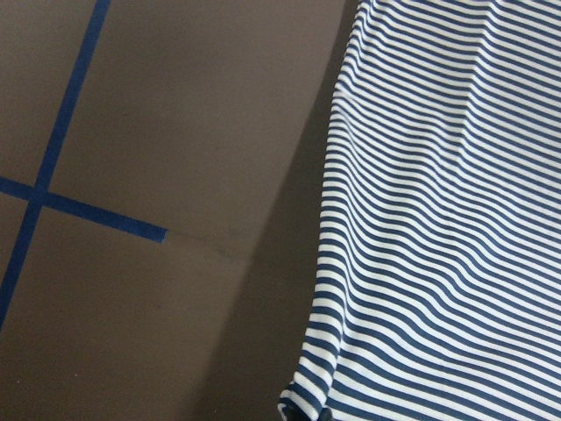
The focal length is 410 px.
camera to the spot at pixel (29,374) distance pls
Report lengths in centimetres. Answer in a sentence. The spot at pixel (29,374) sits 26.9 cm from the camera.
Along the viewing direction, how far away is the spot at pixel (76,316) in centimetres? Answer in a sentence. The distance between the lens and the spot at pixel (76,316) is 27.0 cm.
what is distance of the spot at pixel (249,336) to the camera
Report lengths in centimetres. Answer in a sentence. Measured from the camera, the spot at pixel (249,336) is 26.3 cm away.
